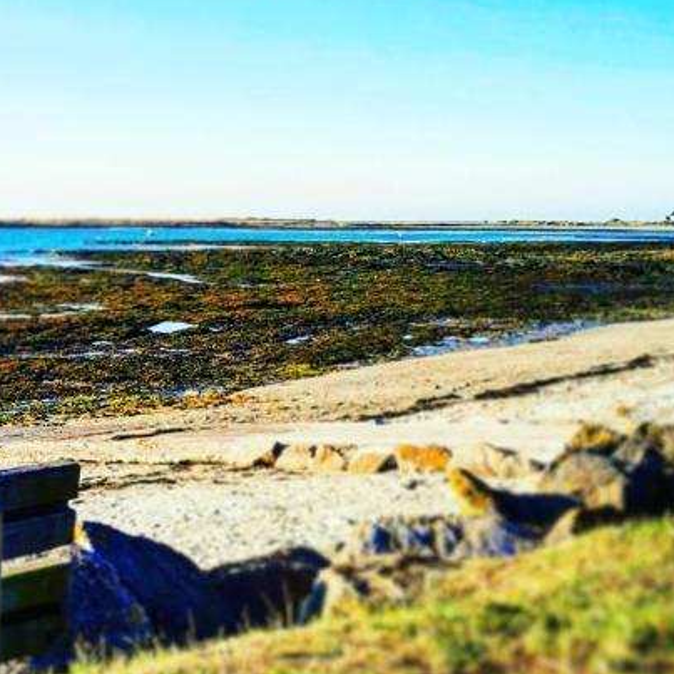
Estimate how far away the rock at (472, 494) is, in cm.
655.7
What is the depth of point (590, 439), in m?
6.734
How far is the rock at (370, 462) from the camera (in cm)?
798.0
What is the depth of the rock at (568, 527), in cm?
525.6
